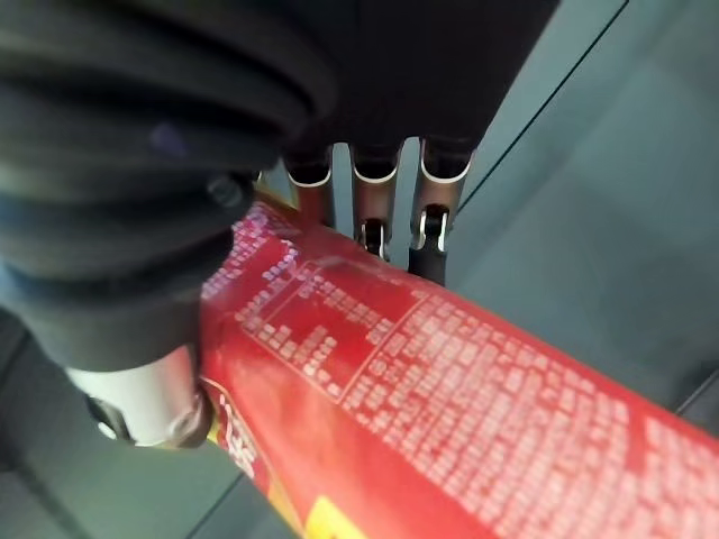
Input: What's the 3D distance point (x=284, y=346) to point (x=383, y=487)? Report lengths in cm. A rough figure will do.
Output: 4 cm
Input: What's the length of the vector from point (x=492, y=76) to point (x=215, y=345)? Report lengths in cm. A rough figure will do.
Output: 8 cm
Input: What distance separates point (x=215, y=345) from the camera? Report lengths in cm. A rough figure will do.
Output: 9 cm
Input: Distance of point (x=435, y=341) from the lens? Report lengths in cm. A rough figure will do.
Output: 7 cm
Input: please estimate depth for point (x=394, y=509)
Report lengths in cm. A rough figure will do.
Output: 7 cm
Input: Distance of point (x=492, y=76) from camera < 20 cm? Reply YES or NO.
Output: YES
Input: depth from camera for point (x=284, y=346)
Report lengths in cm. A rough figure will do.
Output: 8 cm
